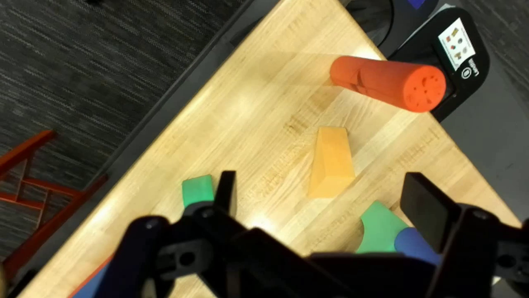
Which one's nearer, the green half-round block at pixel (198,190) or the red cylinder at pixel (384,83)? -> The red cylinder
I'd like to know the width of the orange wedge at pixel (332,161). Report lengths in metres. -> 0.054 metres
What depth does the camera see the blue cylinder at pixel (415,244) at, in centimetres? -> 35.0 centimetres
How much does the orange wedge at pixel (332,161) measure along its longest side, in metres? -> 0.097 metres
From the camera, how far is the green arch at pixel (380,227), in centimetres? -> 41.1 centimetres
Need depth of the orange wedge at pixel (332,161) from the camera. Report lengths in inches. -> 14.6 inches
